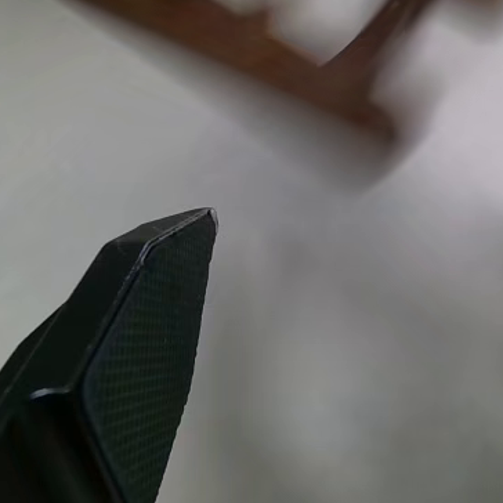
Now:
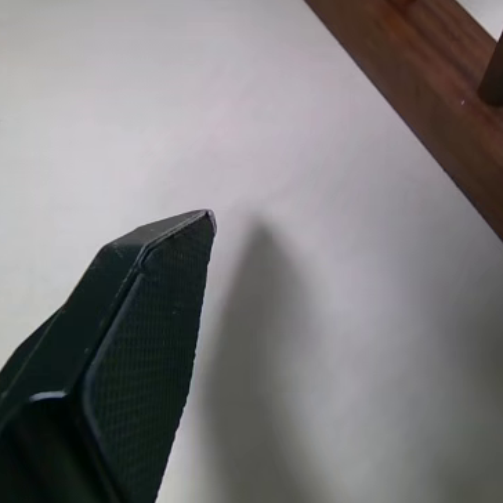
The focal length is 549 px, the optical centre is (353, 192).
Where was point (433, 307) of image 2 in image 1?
[135, 219]
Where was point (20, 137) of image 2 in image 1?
out of view
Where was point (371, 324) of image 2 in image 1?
[85, 243]
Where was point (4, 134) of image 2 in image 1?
out of view
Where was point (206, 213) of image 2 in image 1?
on the gripper
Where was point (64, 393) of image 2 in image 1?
on the gripper
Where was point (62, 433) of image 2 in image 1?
on the gripper
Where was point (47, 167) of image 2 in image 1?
out of view
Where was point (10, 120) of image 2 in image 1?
out of view
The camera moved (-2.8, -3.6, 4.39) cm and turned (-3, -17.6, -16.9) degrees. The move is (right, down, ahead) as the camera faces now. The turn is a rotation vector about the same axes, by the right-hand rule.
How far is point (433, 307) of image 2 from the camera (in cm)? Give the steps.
Match in image 1: (135, 219)
Lens distortion: small
With the camera's turn undone = (135, 219) rotated by (3, 17.6, 16.9) degrees = (317, 153)
Disparity in y = 153 - 307 = -154 px
Pixels from centre = 153 - 192 = -39 px
Depth = (focal length * move down - pixels from centre * move ahead) / disparity = (549 * (-3.6) - (-39) * 4.39) / (-154) = (-1976.4 - (-171.21)) / (-154) = -1805.19 / (-154) = 11.7 cm
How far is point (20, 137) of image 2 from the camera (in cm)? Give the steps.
Match in image 1: out of view, so can't triangulate
Depth ≈ 12.9 cm
